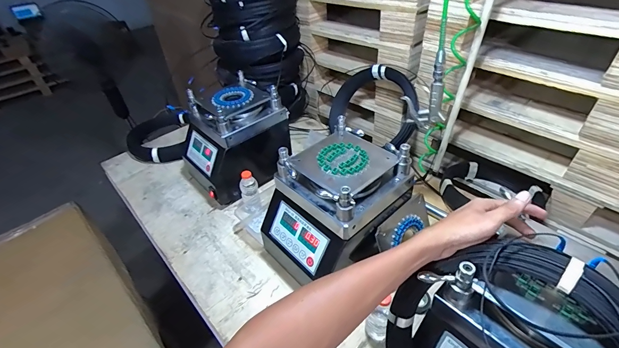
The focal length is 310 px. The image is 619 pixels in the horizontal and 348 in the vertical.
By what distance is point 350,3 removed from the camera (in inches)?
42.38

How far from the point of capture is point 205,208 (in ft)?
3.175

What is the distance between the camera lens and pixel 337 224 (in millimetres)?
575

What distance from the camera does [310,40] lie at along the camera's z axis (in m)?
1.306

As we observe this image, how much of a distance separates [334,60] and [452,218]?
3.613 ft

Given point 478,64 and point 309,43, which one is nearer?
point 478,64

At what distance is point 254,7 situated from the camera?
1.051 m

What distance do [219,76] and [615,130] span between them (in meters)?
1.262

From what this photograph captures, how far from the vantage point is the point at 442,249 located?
409 millimetres

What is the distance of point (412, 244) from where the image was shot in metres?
0.399

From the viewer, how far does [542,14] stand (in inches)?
27.09

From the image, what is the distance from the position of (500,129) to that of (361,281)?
94.5 cm

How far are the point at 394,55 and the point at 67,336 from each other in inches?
49.45

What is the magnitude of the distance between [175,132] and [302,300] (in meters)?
1.223

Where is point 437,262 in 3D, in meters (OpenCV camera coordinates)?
(0.179, 0.123, 0.437)

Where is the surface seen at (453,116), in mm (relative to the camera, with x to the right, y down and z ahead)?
(412, -164, 898)

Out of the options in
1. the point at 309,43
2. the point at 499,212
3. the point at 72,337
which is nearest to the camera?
the point at 499,212

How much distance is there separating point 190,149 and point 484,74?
3.269 feet

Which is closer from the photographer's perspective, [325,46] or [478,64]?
[478,64]

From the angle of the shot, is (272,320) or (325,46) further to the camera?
(325,46)

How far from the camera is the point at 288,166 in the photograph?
654 millimetres

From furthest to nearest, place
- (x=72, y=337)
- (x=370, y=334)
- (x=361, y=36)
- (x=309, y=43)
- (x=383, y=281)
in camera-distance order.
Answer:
(x=309, y=43)
(x=361, y=36)
(x=72, y=337)
(x=370, y=334)
(x=383, y=281)

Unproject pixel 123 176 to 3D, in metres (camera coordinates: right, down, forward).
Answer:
(-0.658, 0.008, 1.110)
